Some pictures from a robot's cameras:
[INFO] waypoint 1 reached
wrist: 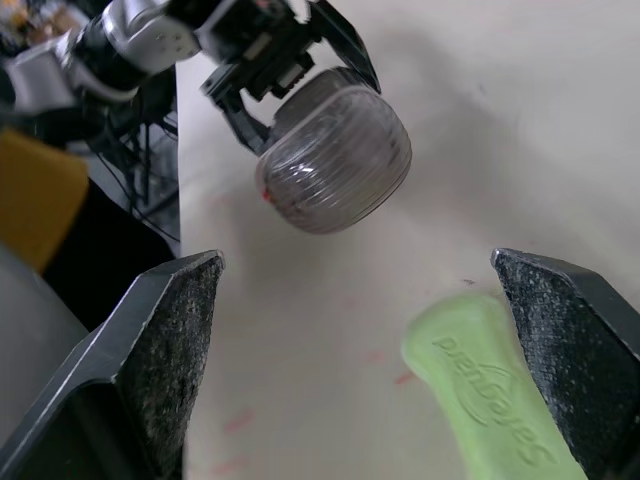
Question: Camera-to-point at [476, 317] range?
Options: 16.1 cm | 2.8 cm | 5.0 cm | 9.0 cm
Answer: 16.1 cm

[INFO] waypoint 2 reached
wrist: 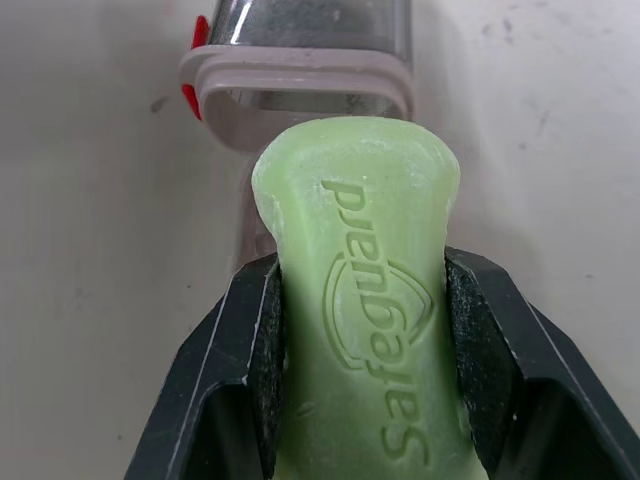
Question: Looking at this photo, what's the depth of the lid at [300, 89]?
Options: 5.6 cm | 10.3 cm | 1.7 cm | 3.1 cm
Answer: 10.3 cm

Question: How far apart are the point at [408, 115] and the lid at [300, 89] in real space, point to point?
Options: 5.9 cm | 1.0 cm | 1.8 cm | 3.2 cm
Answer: 3.2 cm

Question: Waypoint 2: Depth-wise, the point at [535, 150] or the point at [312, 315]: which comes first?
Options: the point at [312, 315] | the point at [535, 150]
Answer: the point at [312, 315]

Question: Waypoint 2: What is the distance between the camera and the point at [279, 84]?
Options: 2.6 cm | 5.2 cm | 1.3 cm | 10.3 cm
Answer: 10.3 cm

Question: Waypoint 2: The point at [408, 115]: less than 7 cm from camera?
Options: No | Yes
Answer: No

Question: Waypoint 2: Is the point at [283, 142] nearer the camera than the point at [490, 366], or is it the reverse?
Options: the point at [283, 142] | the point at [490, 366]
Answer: the point at [490, 366]

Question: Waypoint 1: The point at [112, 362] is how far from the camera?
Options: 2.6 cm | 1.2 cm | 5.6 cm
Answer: 5.6 cm

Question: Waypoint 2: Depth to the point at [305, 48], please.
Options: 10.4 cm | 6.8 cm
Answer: 10.4 cm

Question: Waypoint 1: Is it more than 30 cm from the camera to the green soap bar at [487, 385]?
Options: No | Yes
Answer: No

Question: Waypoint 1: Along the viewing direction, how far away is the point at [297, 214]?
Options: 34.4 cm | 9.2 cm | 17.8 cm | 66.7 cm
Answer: 17.8 cm

